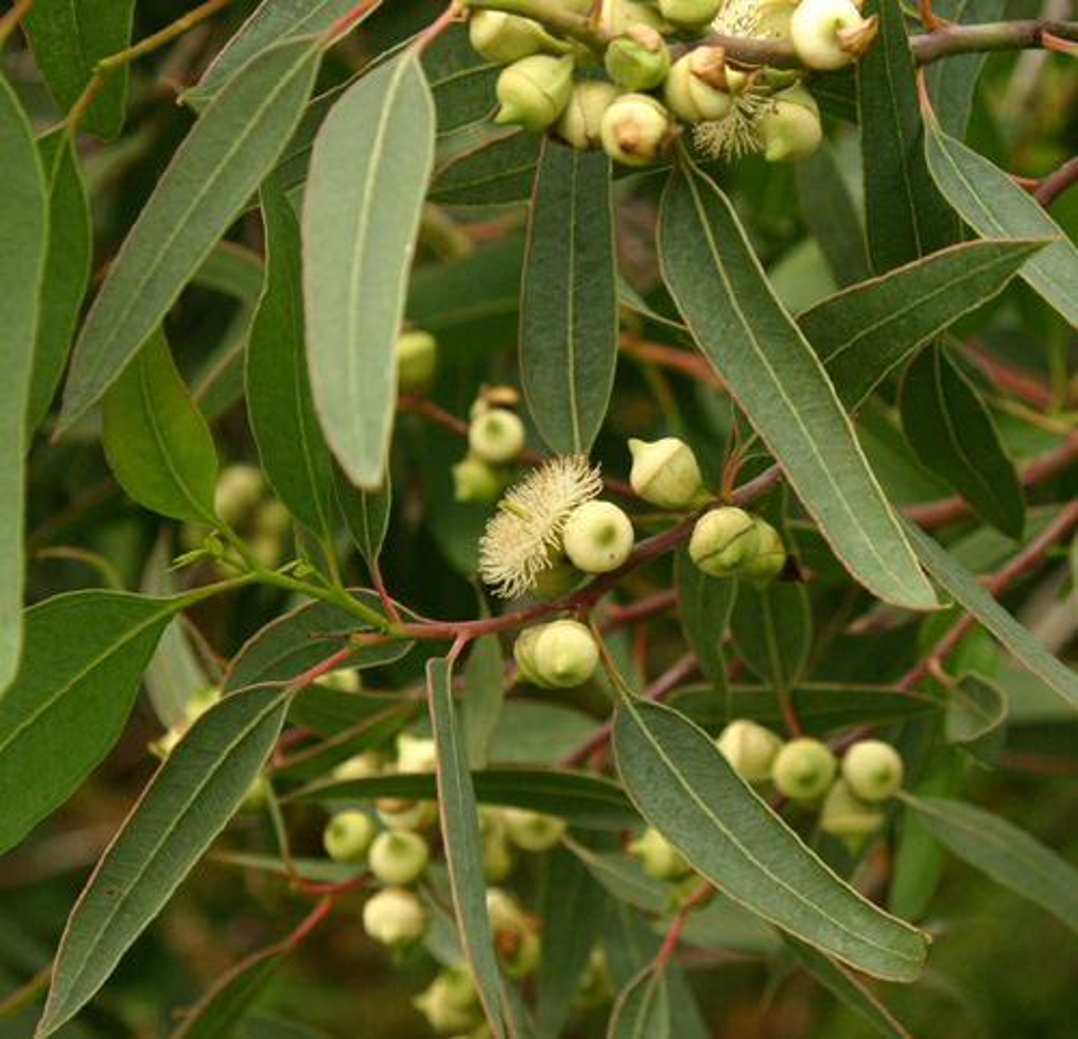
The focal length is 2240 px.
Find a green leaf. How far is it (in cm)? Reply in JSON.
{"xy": [781, 384], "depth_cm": 38.3}
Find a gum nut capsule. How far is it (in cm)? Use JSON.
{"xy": [535, 91], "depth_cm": 37.3}
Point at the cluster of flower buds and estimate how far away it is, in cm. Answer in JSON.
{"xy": [820, 777], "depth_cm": 50.7}
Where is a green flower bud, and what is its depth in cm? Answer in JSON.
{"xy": [507, 35], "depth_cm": 37.4}
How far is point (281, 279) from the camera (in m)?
0.405
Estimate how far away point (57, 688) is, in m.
0.401
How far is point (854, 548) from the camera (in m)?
0.367
